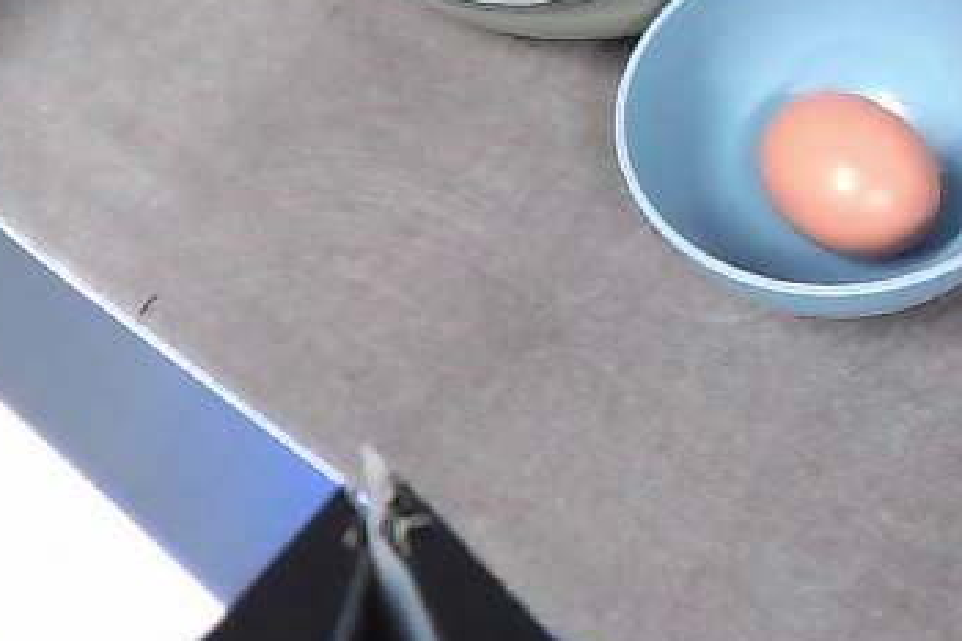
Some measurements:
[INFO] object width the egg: 0.054m
